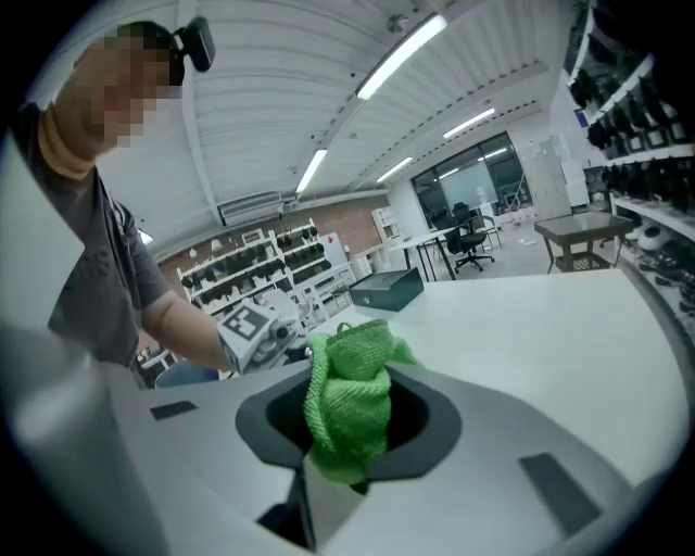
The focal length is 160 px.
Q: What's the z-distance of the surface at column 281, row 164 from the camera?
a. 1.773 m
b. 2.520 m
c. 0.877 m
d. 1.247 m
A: b. 2.520 m
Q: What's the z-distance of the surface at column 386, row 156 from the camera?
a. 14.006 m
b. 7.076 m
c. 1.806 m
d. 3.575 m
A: d. 3.575 m
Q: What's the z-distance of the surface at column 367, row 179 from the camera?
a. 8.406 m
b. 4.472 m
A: b. 4.472 m
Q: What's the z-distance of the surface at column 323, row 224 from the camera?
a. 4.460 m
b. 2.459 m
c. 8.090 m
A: a. 4.460 m
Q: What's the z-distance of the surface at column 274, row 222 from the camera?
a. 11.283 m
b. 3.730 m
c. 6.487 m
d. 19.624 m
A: b. 3.730 m
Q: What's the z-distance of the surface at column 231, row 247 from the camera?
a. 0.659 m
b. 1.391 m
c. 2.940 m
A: c. 2.940 m
